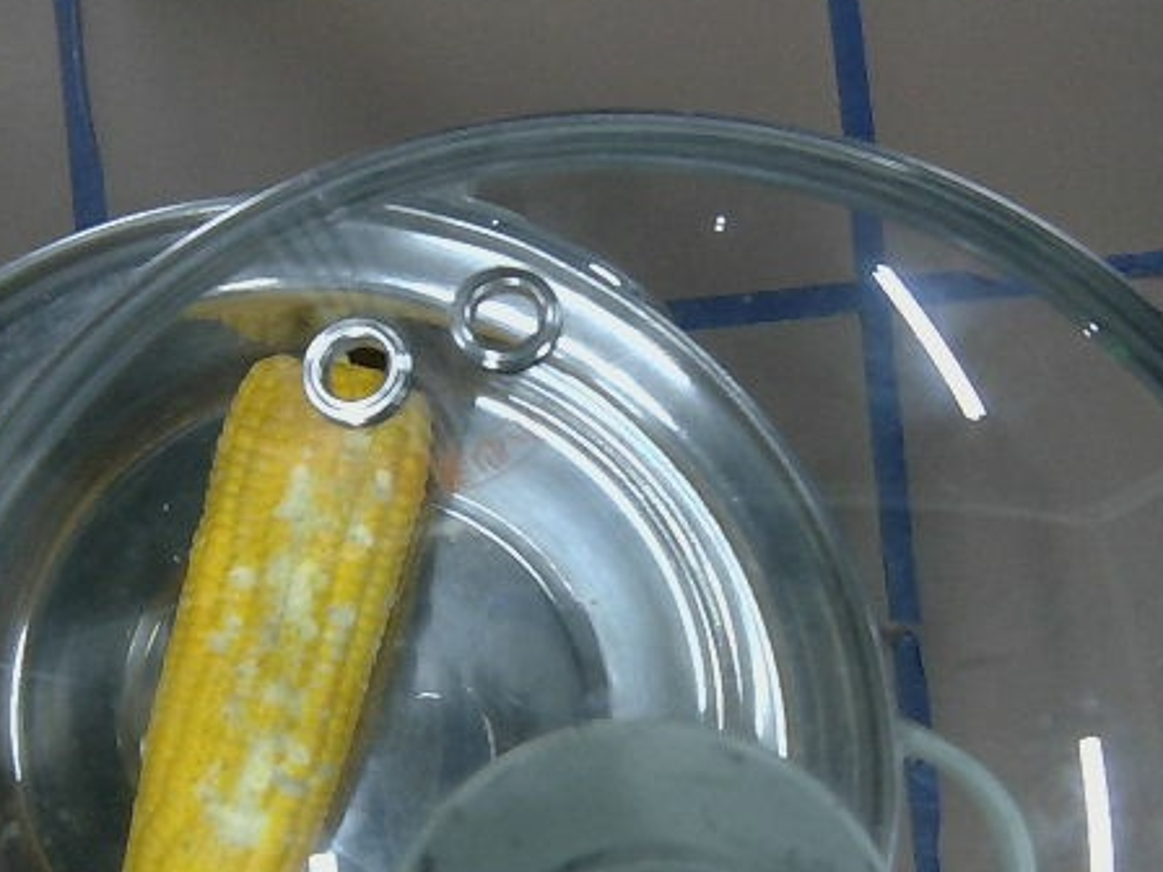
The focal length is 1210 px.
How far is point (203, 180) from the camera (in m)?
0.37
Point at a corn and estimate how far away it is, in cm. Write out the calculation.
Position in the image: (310, 504)
Edge pixels: (156, 699), (349, 749)
Span in the image = √((349 - 156)² + (749 - 699)²) = 199 px
Actual span ≈ 4.3 cm
Distance = focal length · actual span / span in the image = 1210 · 4.3 / 199 = 26.1 cm
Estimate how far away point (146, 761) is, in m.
0.27
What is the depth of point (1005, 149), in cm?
37.6
